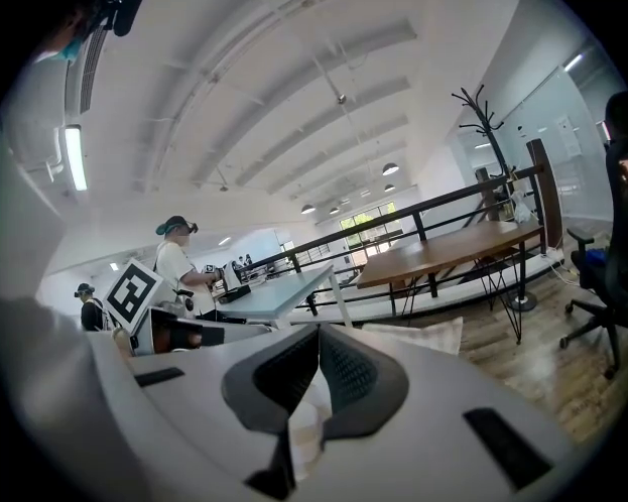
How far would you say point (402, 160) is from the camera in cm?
533.1

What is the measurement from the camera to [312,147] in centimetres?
407.1

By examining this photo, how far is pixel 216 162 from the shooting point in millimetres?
3050

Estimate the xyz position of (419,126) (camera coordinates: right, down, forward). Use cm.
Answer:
(279.5, -334.9, 289.6)

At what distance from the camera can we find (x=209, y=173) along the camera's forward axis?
323.1 cm

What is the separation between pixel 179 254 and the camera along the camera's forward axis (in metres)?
0.934

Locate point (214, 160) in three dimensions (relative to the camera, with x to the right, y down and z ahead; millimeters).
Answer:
(-2417, -2171, 3028)

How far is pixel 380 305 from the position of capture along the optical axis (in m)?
1.583

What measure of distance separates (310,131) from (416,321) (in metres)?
4.327

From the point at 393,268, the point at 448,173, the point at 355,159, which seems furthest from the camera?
the point at 355,159

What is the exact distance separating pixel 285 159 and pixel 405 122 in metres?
3.825

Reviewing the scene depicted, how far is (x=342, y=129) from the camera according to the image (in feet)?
11.621

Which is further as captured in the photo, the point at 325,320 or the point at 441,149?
the point at 441,149

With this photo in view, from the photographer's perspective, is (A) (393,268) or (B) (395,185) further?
(B) (395,185)

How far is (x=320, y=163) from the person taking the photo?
15.528ft

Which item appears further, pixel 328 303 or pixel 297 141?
pixel 297 141

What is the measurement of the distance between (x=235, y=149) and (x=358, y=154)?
3.953m

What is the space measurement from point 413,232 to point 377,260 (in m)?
0.558

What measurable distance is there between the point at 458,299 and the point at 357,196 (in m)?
6.617

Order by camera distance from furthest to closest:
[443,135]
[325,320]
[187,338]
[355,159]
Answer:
1. [355,159]
2. [443,135]
3. [325,320]
4. [187,338]

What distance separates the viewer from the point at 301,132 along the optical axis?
10.922 feet

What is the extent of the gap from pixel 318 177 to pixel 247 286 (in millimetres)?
5429

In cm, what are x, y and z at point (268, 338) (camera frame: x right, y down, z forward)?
(-2.7, 5.2, 8.3)
